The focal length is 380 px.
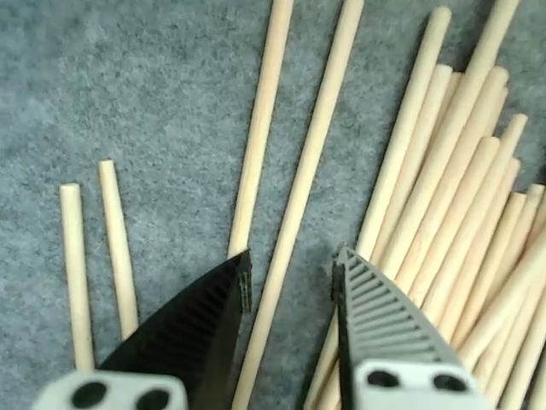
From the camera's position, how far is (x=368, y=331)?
9.0 cm

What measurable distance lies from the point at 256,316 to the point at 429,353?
62 millimetres

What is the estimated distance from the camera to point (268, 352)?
0.135 m

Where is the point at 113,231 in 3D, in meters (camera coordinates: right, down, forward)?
(-0.050, 0.008, 0.122)

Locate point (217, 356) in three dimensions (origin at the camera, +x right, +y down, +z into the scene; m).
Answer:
(-0.013, 0.037, 0.094)

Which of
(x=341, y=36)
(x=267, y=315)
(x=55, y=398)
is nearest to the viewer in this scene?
(x=55, y=398)

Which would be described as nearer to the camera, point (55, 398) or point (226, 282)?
point (55, 398)

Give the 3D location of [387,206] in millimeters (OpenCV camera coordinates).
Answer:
(36, 0, 119)

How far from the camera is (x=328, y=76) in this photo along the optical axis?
0.109 metres

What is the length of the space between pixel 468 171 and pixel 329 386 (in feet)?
0.277

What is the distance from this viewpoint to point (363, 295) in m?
0.103

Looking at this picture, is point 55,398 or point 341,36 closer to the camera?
point 55,398

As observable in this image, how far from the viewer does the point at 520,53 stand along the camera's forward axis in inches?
4.35

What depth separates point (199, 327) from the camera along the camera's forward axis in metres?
0.096

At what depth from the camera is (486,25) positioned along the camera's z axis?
10.5 cm

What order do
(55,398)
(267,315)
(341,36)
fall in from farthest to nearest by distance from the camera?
(267,315), (341,36), (55,398)

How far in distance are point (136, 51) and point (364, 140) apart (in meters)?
0.072

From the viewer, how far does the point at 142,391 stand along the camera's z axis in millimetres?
72

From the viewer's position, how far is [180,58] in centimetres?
11.2

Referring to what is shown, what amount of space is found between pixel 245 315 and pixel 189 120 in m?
0.067

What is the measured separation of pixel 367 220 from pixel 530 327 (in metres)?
0.066

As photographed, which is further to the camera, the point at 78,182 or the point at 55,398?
the point at 78,182

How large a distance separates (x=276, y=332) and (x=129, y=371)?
6.3 centimetres
